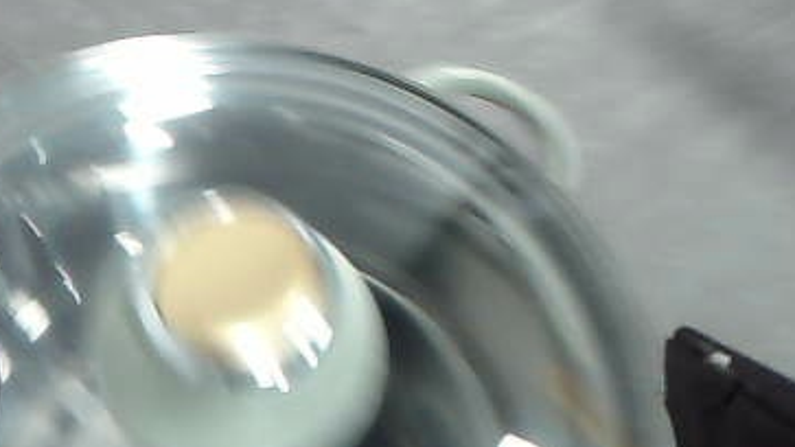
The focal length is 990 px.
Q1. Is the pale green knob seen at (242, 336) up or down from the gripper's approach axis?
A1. The gripper should go down.

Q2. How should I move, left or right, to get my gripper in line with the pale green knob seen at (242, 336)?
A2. Confirmed: left.

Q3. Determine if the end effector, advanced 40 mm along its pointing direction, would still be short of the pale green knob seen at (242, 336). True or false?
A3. true

